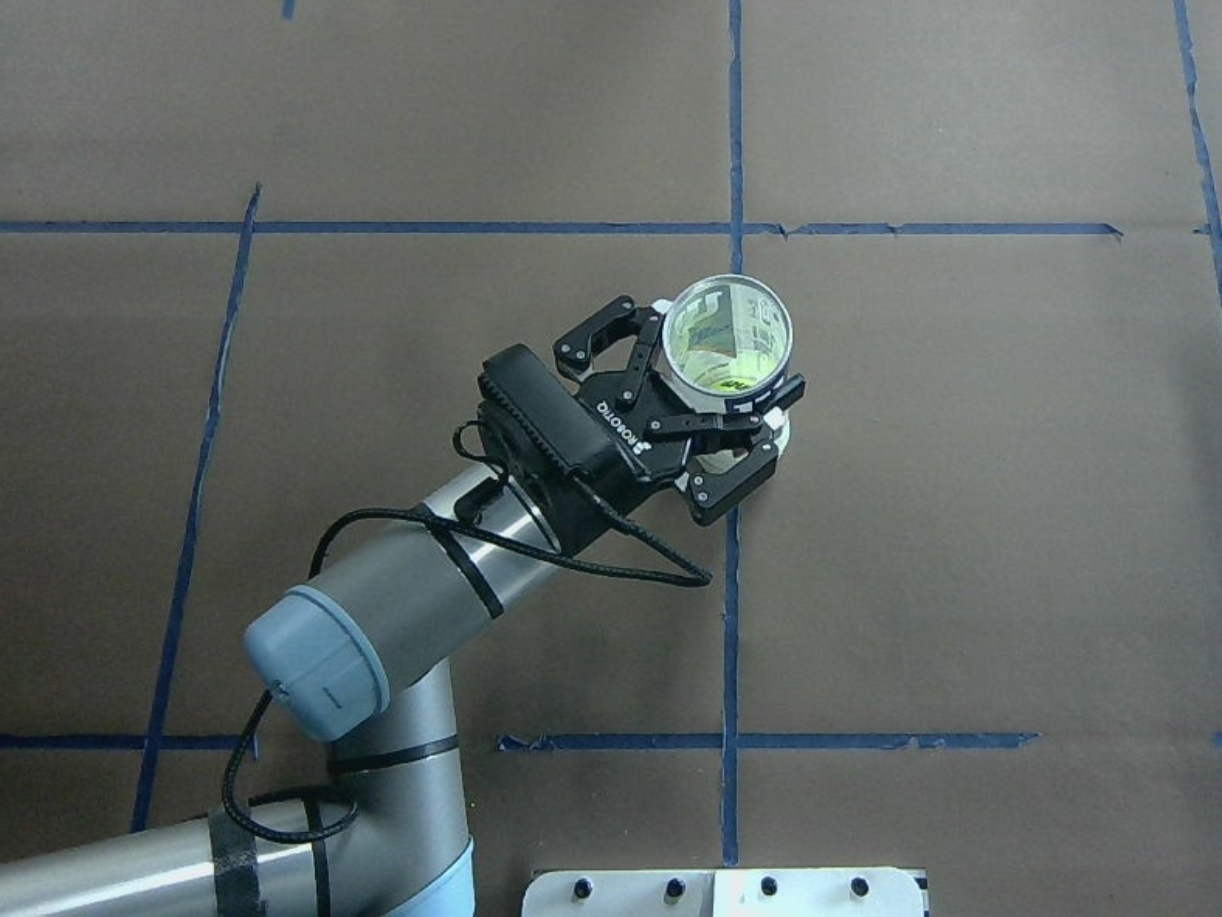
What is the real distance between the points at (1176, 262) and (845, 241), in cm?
27.2
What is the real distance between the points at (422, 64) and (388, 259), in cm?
18.6
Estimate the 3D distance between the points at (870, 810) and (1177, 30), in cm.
71.2
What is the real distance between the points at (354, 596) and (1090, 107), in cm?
71.8
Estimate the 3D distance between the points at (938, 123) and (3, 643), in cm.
81.9
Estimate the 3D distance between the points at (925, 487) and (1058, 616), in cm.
13.3
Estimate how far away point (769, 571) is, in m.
0.795
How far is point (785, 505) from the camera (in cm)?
81.9
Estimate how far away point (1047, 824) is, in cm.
73.8
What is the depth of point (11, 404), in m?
0.834
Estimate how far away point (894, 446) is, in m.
0.830
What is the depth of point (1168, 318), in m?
0.870
